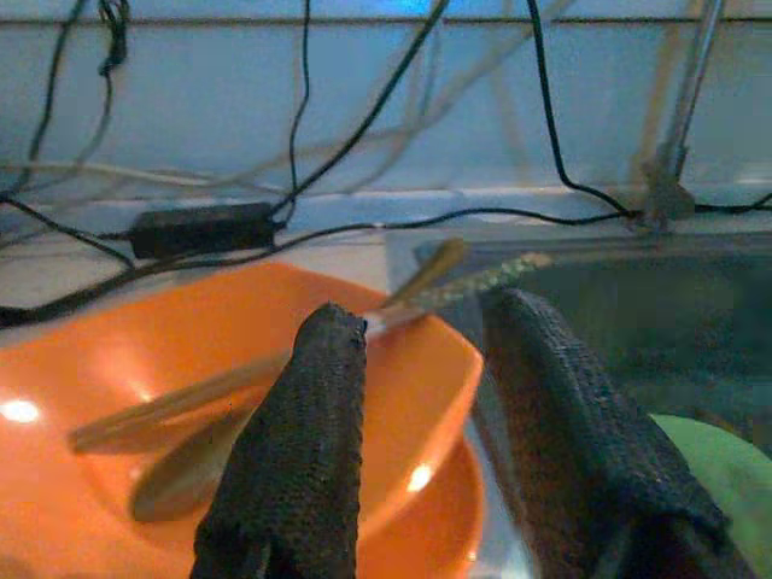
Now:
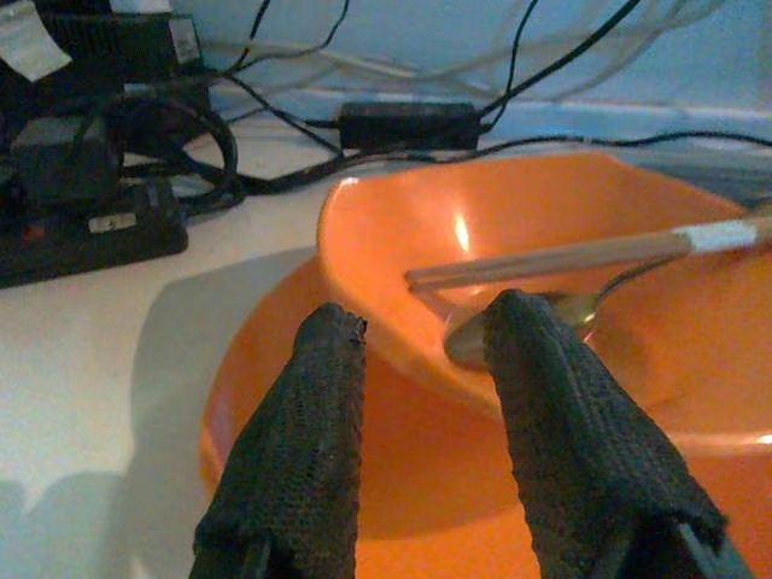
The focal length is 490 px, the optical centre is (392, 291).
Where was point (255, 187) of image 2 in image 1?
[12, 318]
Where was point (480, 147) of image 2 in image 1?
[278, 243]
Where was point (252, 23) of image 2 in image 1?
[29, 145]
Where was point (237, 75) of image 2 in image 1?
[15, 196]
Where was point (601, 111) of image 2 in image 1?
[388, 198]
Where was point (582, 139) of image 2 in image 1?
[374, 225]
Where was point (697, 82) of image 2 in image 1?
[464, 167]
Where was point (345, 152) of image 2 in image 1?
[137, 263]
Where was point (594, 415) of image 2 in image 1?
on the gripper
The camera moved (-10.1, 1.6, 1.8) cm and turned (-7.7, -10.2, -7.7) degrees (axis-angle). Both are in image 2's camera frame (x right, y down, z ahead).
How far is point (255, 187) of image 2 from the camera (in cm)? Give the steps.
Same point in image 1: (12, 318)
Lens distortion: small
With the camera's turn undone = (12, 318) rotated by (7.7, 10.2, 7.7) degrees = (137, 212)
Disparity in x = 137 − 255 = -118 px
Pixels from centre = 137 − 392 = -255 px
Depth = (focal length × move right − pixels from centre × move ahead) / disparity = (490 × (-10.1) − (-255) × 1.8) / (-118) = (-4949 − (-459)) / (-118) = -4490 / (-118) = 38.1 cm
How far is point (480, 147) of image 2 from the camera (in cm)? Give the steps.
Same point in image 1: (278, 243)
Lens distortion: small
With the camera's turn undone = (278, 243) rotated by (7.7, 10.2, 7.7) degrees = (377, 168)
Disparity in x = 377 − 480 = -103 px
Pixels from centre = 377 − 392 = -15 px
Depth = (focal length × move right − pixels from centre × move ahead) / disparity = (490 × (-10.1) − (-15) × 1.8) / (-103) = (-4949 − (-27)) / (-103) = -4922 / (-103) = 47.8 cm
